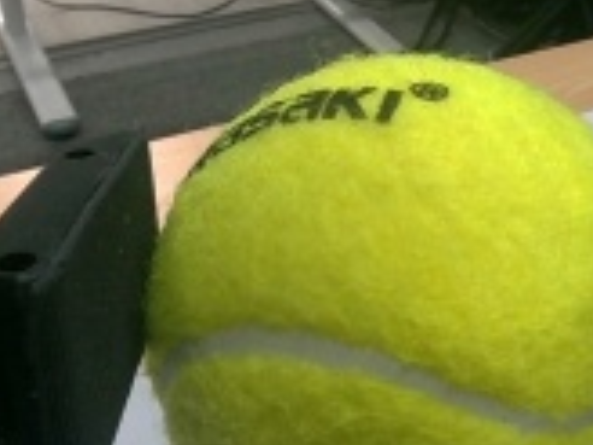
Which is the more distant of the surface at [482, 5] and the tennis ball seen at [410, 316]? the surface at [482, 5]
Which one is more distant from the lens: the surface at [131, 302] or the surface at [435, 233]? the surface at [131, 302]
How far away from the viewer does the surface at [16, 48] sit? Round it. 173 cm
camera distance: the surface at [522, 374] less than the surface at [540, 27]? yes
